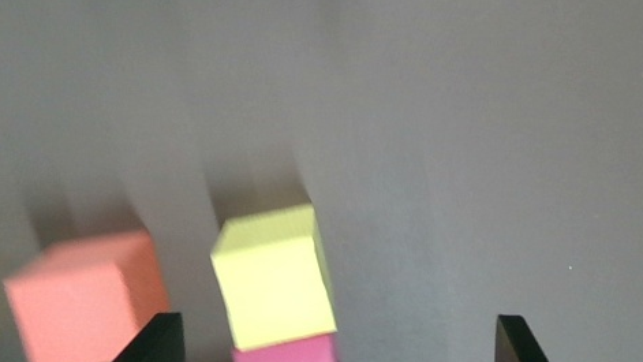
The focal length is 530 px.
Prompt: Counting items across the picture from one side, which side, right or left, should you count from for the orange block at [90, 293] to be counted before the yellow cube at [266, 256]?
a. left
b. right
Response: a.

Prompt: If every pixel's x were replaced by width minus x, which side would the orange block at [90, 293] land on, left or right?
a. left
b. right
Response: b.

